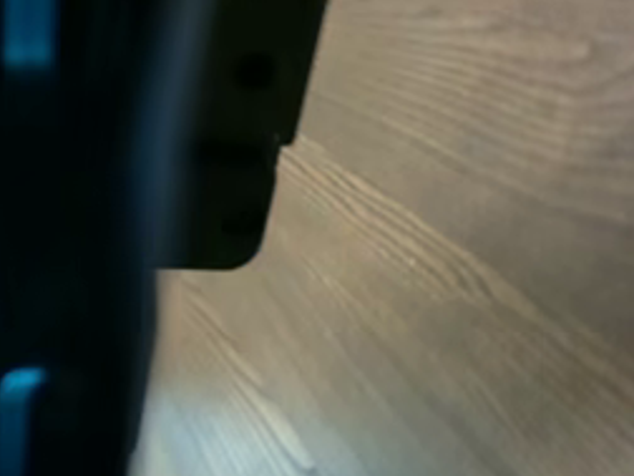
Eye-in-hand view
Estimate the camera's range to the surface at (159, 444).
That's 27.6 inches.

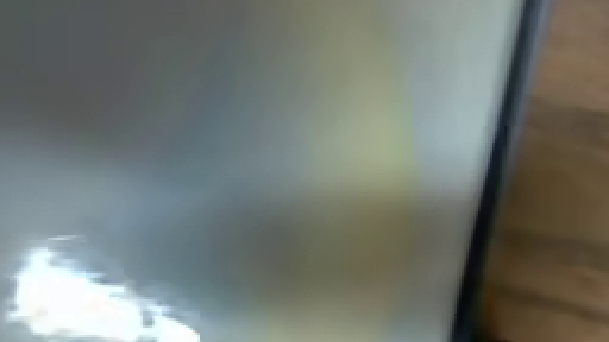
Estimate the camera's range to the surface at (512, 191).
That's 3.7 inches.

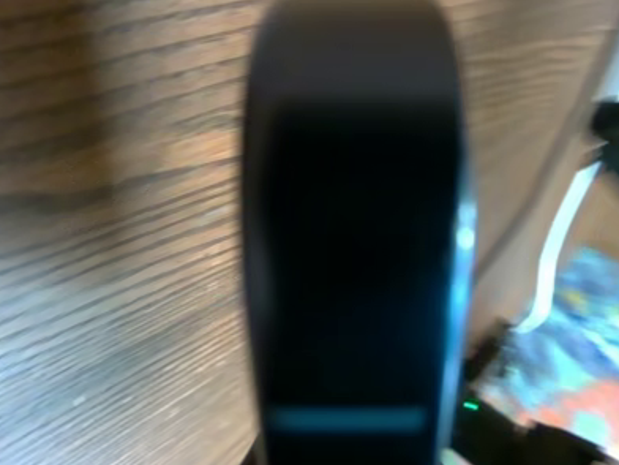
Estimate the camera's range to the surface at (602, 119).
That's 9.0 inches.

